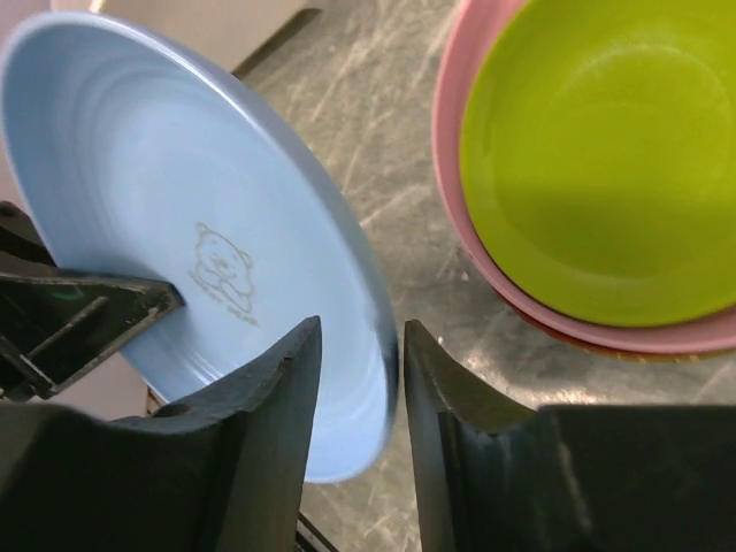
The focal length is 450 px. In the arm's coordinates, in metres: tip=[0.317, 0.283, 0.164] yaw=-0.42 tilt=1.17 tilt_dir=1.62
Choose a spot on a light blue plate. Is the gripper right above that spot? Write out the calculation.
Light blue plate: at (156, 171)
Where the gripper would land: (364, 329)
Error right in the image ≈ -0.081 m
Error up in the image ≈ 0.064 m
Image right, in the arm's axes = (cos(yaw), sin(yaw)) = (cos(-0.42), sin(-0.42)) = (0.913, -0.408)
Image up, in the arm's axes = (-sin(yaw), cos(yaw)) = (0.408, 0.913)
Move = error right × image right + error up × image up = -0.081 × (0.913, -0.408) + 0.064 × (0.408, 0.913) = (-0.048, 0.091) m
New position = tip + move = (0.317, 0.283) + (-0.048, 0.091) = (0.269, 0.374) m
Length of the move = √((-0.048)² + 0.091²) = 0.103 m
Lined up (within 0.02 m)? 0.103 ≥ 0.02, so no
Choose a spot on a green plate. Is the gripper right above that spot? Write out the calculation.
Green plate: at (599, 167)
Where the gripper would land: (364, 329)
Error right in the image ≈ 0.037 m
Error up in the image ≈ 0.069 m
Image right, in the arm's axes = (cos(yaw), sin(yaw)) = (cos(-0.42), sin(-0.42)) = (0.913, -0.408)
Image up, in the arm's axes = (-sin(yaw), cos(yaw)) = (0.408, 0.913)
Move = error right × image right + error up × image up = 0.037 × (0.913, -0.408) + 0.069 × (0.408, 0.913) = (0.062, 0.048) m
New position = tip + move = (0.317, 0.283) + (0.062, 0.048) = (0.379, 0.331) m
Length of the move = √(0.062² + 0.048²) = 0.078 m
Lined up (within 0.02 m)? 0.078 ≥ 0.02, so no
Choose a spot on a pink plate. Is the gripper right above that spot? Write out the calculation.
Pink plate: at (481, 17)
Where the gripper would land: (364, 329)
Error right in the image ≈ -0.008 m, after correcting for the viewing angle (in raw pixels, the point is right of the landing spot)
Error up in the image ≈ 0.153 m
Image right, in the arm's axes = (cos(yaw), sin(yaw)) = (cos(-0.42), sin(-0.42)) = (0.913, -0.408)
Image up, in the arm's axes = (-sin(yaw), cos(yaw)) = (0.408, 0.913)
Move = error right × image right + error up × image up = -0.008 × (0.913, -0.408) + 0.153 × (0.408, 0.913) = (0.055, 0.143) m
New position = tip + move = (0.317, 0.283) + (0.055, 0.143) = (0.372, 0.426) m
Length of the move = √(0.055² + 0.143²) = 0.153 m
Lined up (within 0.02 m)? 0.153 ≥ 0.02, so no
